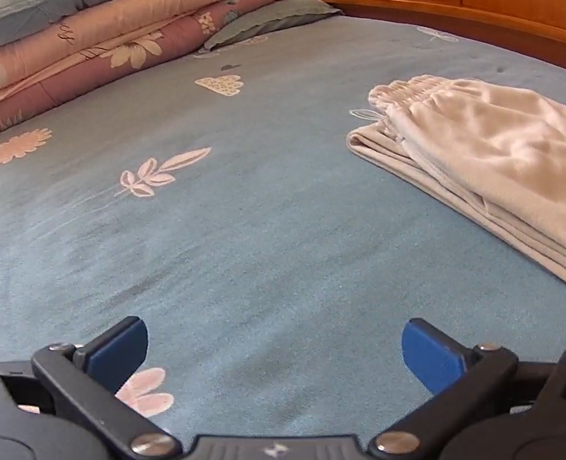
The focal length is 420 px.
Find the depth of point <518, 216>.
11.1 inches

20 inches: is point <61, 110> farther than that from the camera?
yes

Compute the depth of point <308, 372> in camera coordinates.
9.5 inches

Compare the depth of point <48, 203> and point <52, 129>. Which is farther?
point <52, 129>

How do point <478, 449> and point <278, 61> compare, which is closer to the camera?
point <478, 449>

How far do you reckon point <308, 372> is from point <518, 216>?
7.7 inches

So how far is point <61, 110> from point <278, 61>?
18.1 inches

